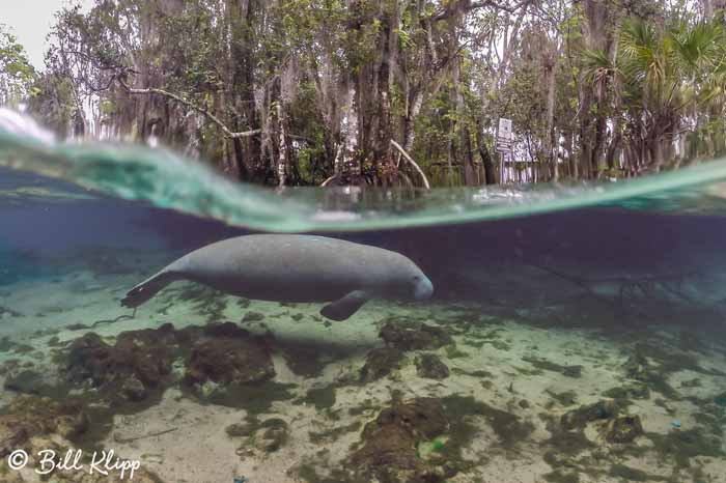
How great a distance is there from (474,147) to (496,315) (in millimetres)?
6150

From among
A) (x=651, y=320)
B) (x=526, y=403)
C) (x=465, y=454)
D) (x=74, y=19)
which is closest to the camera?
(x=465, y=454)

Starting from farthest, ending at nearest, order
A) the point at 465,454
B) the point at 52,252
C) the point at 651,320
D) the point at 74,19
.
the point at 74,19
the point at 52,252
the point at 651,320
the point at 465,454

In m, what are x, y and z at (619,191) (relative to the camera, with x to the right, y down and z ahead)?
(4.20, -0.82, 6.97)

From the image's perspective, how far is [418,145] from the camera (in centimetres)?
1108

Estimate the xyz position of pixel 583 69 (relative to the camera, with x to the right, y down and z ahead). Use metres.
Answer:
(5.49, -4.27, 10.62)

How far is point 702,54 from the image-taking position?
9039 millimetres

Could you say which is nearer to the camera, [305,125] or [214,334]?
[214,334]

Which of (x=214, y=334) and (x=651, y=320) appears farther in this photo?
(x=651, y=320)

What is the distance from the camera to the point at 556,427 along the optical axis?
392cm

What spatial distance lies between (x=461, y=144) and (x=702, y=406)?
7.78 meters

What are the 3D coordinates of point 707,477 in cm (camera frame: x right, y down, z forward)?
(285, 195, 353)

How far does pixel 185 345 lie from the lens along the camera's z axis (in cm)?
482

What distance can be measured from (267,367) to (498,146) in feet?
26.0

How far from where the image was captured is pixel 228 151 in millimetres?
9367

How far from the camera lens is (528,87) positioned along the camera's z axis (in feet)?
36.0

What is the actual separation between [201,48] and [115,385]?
26.1 feet

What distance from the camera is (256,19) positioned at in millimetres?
9844

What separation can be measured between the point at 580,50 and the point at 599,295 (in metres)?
7.07

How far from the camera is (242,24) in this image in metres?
9.73

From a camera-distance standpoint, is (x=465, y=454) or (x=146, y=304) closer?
(x=465, y=454)

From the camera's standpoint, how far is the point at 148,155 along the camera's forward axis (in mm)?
5016

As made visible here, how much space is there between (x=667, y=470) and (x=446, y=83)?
9.57m
